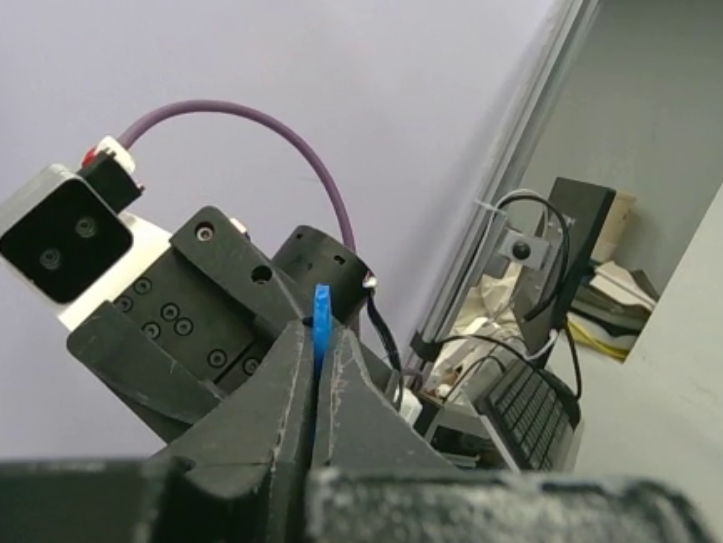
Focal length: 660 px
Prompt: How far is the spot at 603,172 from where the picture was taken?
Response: 3238 mm

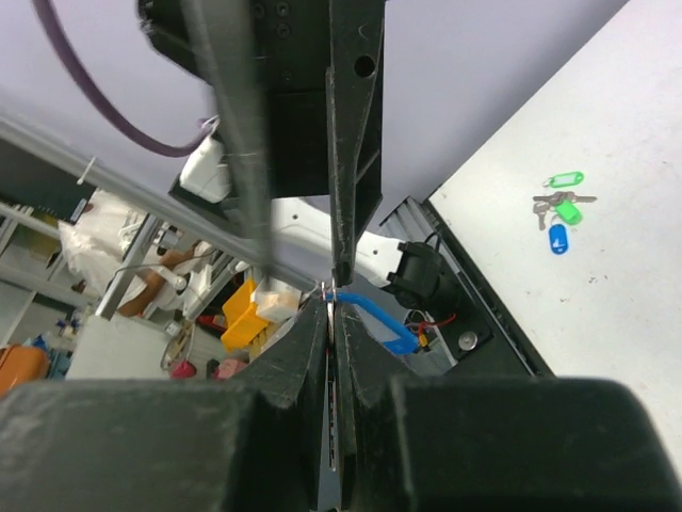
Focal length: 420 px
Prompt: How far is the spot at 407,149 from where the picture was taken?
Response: 830 mm

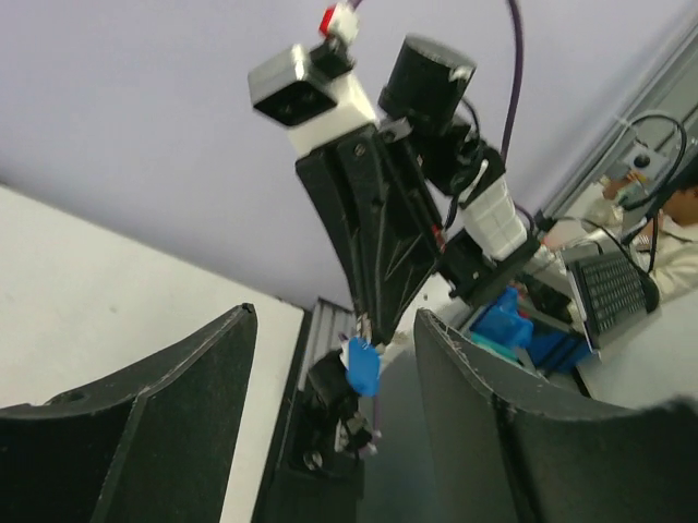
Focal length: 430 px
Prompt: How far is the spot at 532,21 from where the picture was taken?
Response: 634 mm

